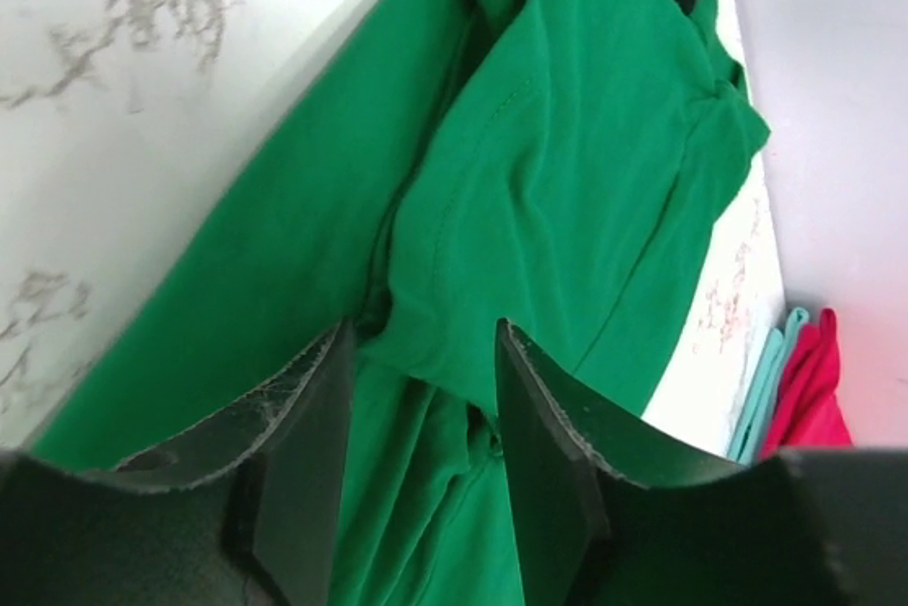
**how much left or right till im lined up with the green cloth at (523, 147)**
2.9 centimeters to the right

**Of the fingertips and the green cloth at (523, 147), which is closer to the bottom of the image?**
the fingertips

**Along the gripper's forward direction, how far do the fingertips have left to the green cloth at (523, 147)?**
5.6 centimeters

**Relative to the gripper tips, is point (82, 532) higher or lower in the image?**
lower

